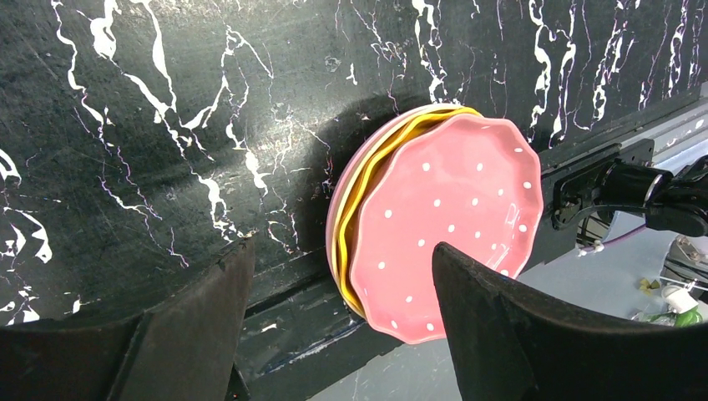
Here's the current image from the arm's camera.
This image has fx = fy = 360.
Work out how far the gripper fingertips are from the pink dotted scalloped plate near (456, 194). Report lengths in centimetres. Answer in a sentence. From the end effector fingertips to the pink dotted scalloped plate near (456, 194) it is 17.4 centimetres.
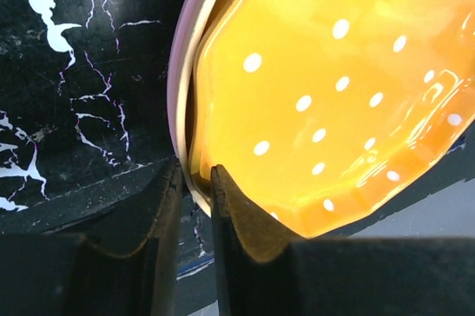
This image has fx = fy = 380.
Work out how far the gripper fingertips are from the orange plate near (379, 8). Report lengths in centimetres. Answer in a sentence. From the end effector fingertips to the orange plate near (379, 8) it is 10.6 centimetres.
